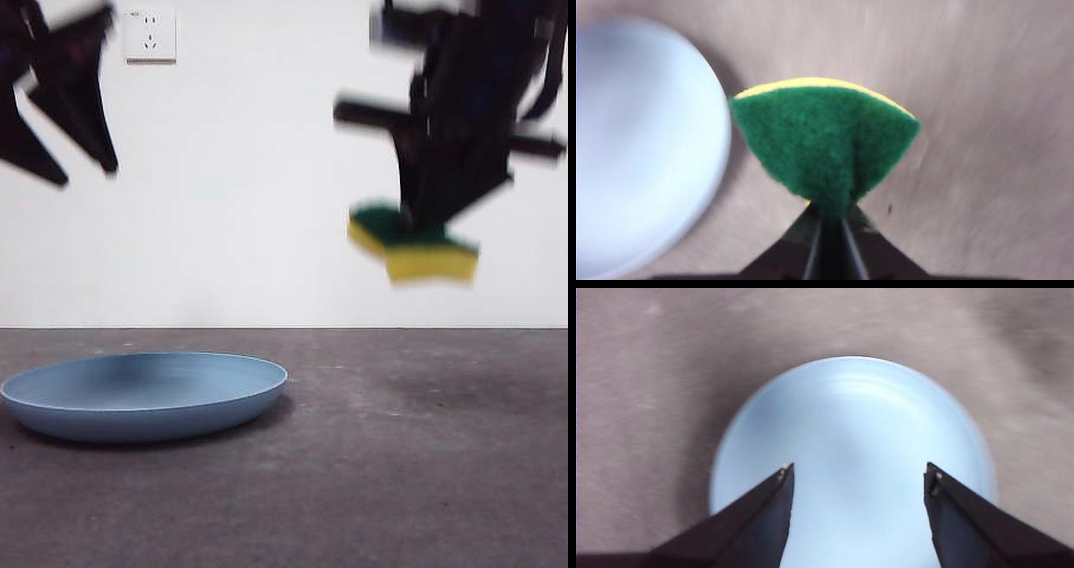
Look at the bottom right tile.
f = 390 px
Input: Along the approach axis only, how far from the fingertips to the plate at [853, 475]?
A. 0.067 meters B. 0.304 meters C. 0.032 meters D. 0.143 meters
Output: D.
